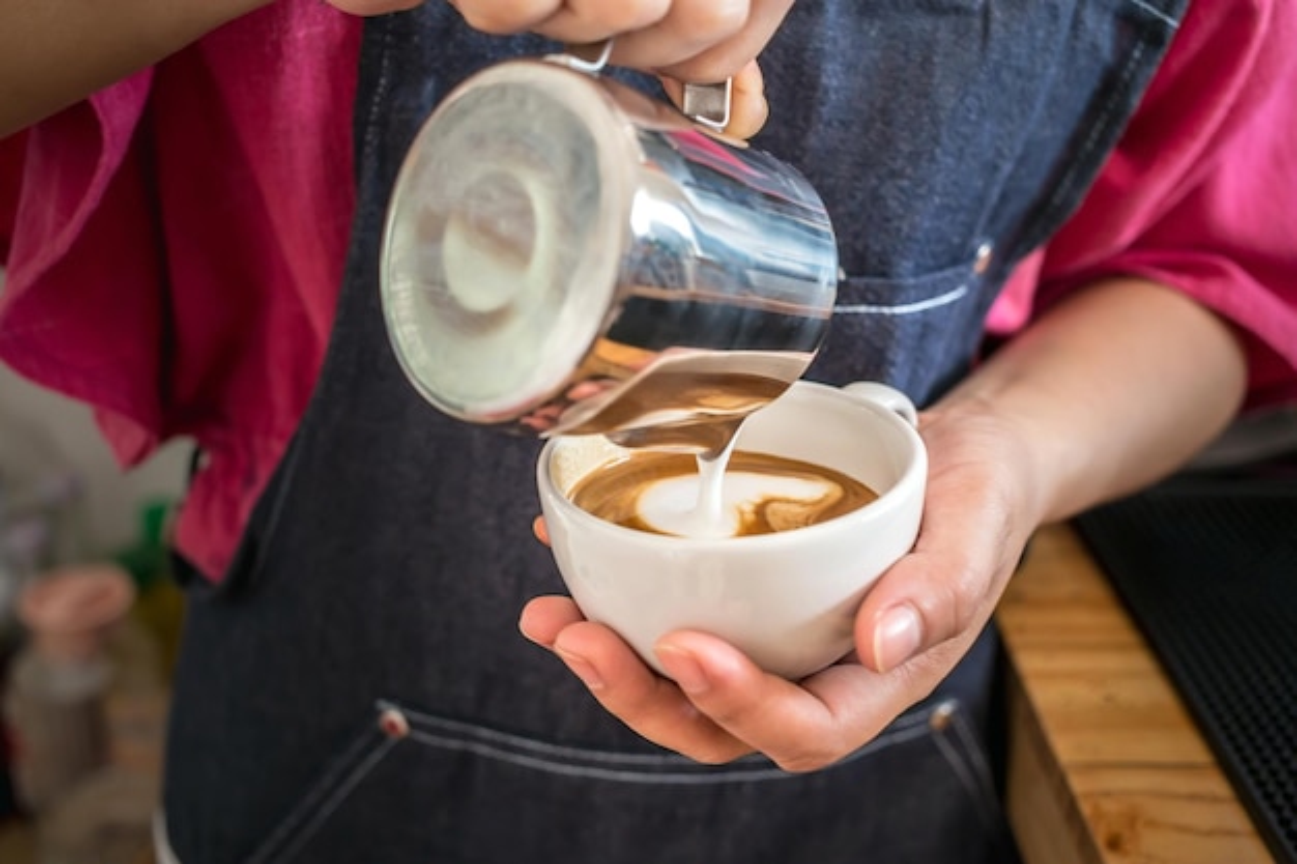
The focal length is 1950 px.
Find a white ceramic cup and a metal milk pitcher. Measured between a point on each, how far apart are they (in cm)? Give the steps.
White ceramic cup: pixel (757, 568), depth ≈ 51.5 cm
Metal milk pitcher: pixel (597, 262), depth ≈ 45.2 cm
Gap in the image plane ≈ 8.6 cm
Depth gap = 51.5 − 45.2 = 6.3 cm
Total distance = √(gap in the image plane² + depth gap²) = √(8.6² + 6.3²) = 10.7 cm
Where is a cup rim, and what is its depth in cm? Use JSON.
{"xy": [782, 535], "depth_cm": 51.3}
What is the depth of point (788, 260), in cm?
50.4
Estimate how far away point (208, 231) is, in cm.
70.5
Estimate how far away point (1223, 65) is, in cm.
69.8
